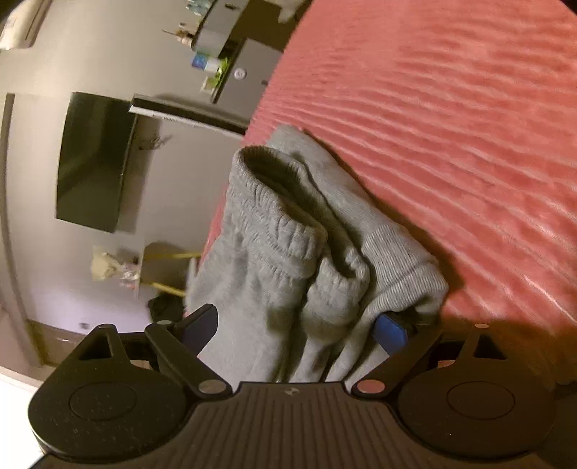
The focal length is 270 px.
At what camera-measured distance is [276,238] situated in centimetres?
14.6

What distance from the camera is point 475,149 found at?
12.8 cm

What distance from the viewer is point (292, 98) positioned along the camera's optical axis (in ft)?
1.23

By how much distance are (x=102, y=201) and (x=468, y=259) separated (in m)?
2.19

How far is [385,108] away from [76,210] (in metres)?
2.24

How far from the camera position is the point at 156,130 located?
1634 millimetres

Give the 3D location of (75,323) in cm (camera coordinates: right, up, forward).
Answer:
(-232.8, -87.6, 214.4)

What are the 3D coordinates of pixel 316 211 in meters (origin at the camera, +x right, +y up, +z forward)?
(0.018, 0.021, 0.174)

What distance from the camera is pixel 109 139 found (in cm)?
146.6

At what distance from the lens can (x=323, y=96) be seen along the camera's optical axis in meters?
0.29

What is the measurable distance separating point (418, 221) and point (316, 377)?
0.12 meters

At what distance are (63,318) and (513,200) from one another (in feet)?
10.88

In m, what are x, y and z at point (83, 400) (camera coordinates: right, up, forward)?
(-0.047, -0.036, 0.040)

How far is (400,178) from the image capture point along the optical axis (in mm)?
179

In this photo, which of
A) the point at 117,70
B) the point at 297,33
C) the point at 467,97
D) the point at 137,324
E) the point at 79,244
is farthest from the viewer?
the point at 137,324

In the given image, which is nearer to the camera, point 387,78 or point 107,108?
point 387,78

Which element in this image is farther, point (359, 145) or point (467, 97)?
point (359, 145)

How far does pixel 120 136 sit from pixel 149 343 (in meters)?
1.96

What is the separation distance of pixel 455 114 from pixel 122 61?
1962 millimetres

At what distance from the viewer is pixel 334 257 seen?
0.14 m

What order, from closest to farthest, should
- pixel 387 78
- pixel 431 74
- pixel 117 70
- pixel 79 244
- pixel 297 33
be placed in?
pixel 431 74
pixel 387 78
pixel 297 33
pixel 117 70
pixel 79 244

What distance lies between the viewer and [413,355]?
0.07 meters

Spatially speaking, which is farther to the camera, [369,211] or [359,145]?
[359,145]
